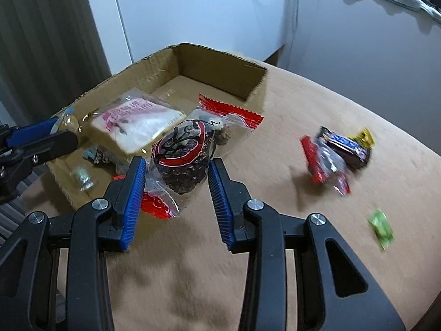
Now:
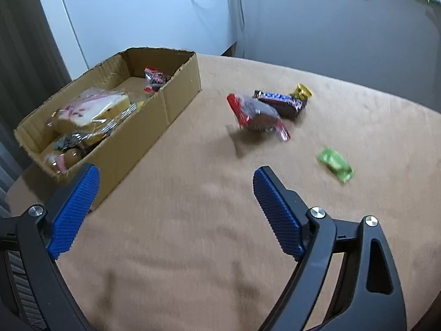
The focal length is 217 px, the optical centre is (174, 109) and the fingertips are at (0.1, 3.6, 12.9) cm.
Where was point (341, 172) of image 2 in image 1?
[384, 237]
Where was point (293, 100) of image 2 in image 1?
[358, 148]
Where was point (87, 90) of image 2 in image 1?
[130, 91]
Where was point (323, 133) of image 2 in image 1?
[377, 190]
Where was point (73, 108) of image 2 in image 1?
[113, 119]
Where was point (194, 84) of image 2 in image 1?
[260, 106]
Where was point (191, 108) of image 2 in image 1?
[253, 134]
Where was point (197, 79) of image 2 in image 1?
[262, 100]
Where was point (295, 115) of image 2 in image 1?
[358, 167]
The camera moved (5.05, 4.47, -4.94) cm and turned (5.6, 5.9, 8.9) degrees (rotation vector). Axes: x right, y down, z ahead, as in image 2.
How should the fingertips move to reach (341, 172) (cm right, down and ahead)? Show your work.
Same point in image 1: (384, 237)
Lens distortion: too large to triangulate
Depth ≈ 17.0 cm
Right of the camera ≈ 17.6 cm
Down from the camera ≈ 6.6 cm
Offset = (right, down, depth) - fingertips = (17.6, 6.6, 17.0) - (0.1, 3.6, 12.9) = (17.5, 3.0, 4.1) cm
Is that point where the fingertips would close? no
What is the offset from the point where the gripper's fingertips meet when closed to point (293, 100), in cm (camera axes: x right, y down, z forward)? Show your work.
Same point in image 1: (358, 148)
Lens distortion: too large to triangulate
Depth ≈ 25.1 cm
Right of the camera ≈ 15.5 cm
Down from the camera ≈ -1.2 cm
Offset = (right, down, depth) - fingertips = (15.5, -1.2, 25.1) - (0.1, 3.6, 12.9) = (15.4, -4.8, 12.2) cm
Is that point where the fingertips would close? no
